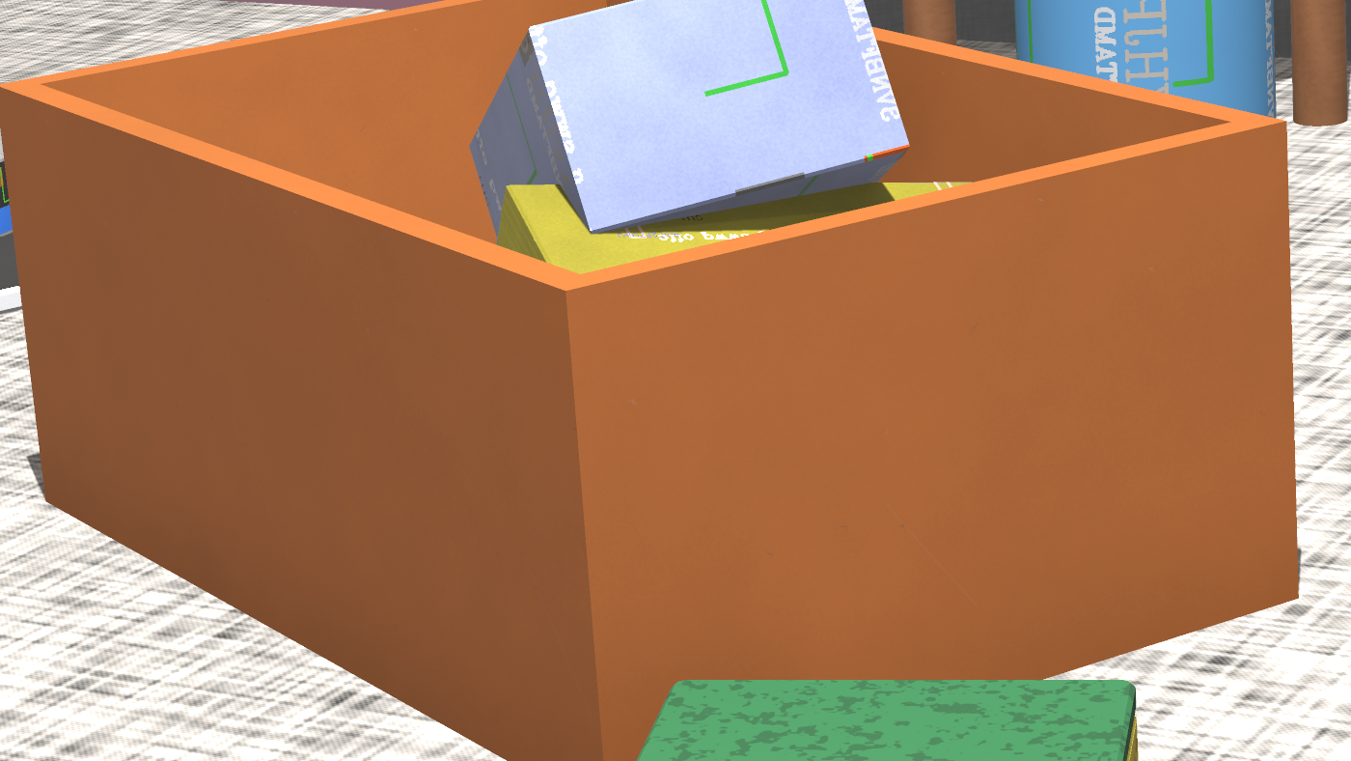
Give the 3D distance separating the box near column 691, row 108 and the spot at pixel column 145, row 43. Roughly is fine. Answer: around 82 cm
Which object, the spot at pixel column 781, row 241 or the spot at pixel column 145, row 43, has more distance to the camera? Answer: the spot at pixel column 145, row 43
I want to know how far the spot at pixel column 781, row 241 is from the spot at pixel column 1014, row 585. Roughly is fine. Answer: around 11 cm
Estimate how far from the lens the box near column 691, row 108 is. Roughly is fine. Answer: around 94 cm
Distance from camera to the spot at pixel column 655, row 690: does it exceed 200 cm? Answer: no
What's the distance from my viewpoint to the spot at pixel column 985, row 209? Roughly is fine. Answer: around 88 cm
